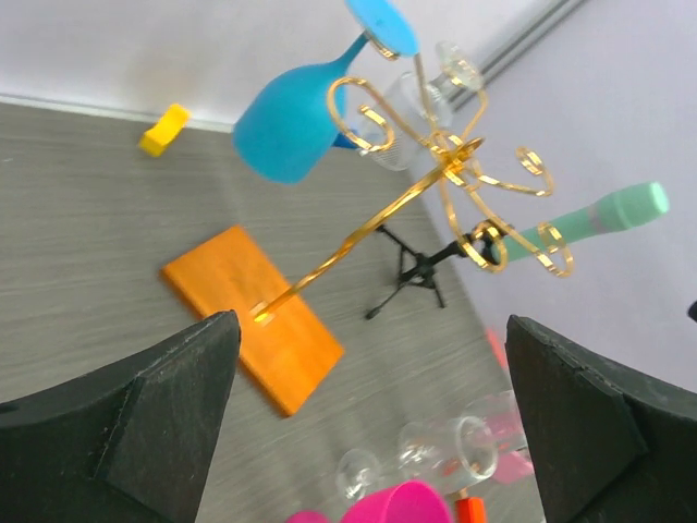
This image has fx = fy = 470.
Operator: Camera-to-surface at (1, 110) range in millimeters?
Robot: 501 mm
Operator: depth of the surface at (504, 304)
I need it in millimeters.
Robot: 885 mm
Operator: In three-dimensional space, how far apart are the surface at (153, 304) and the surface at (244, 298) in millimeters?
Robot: 97 mm
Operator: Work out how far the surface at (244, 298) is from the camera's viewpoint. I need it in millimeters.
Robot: 552 mm
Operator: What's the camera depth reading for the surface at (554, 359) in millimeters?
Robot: 103 mm
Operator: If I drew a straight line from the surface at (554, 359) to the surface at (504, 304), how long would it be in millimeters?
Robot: 825 mm
